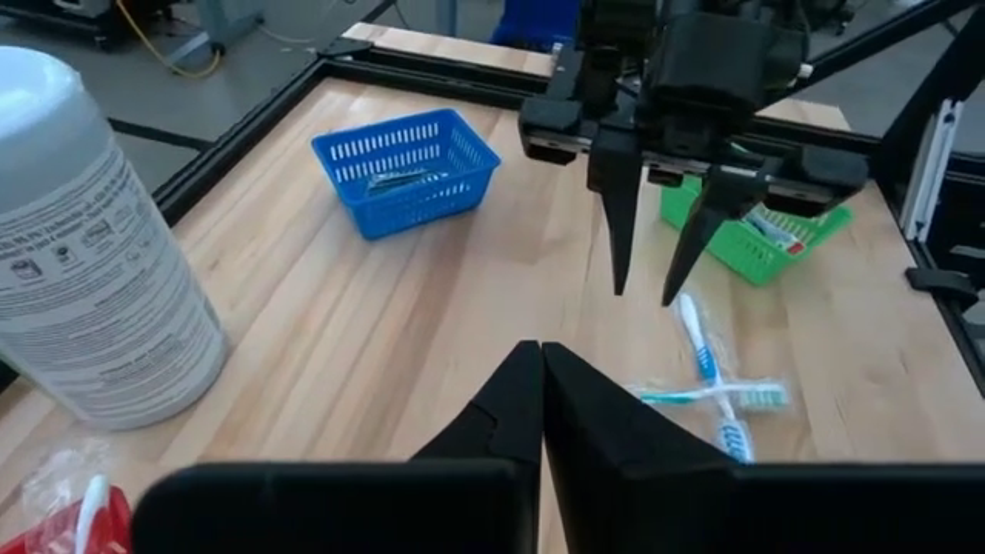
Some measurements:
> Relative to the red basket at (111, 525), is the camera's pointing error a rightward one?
yes
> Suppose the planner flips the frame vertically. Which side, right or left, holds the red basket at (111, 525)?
left
